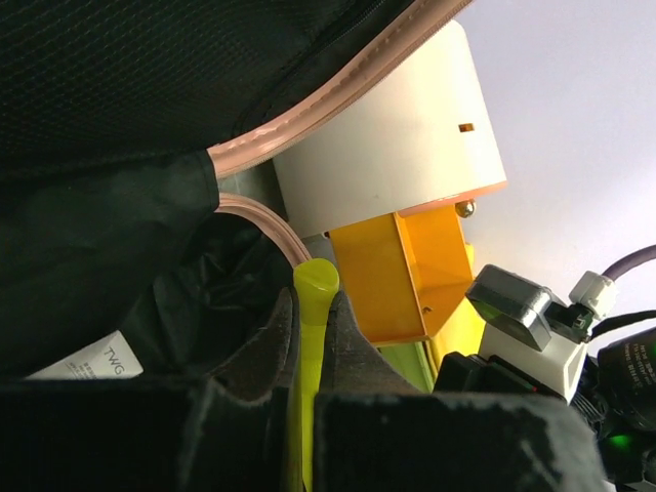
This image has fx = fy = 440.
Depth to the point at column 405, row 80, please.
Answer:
38.2cm
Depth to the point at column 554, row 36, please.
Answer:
66.7cm
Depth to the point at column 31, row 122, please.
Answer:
16.4cm
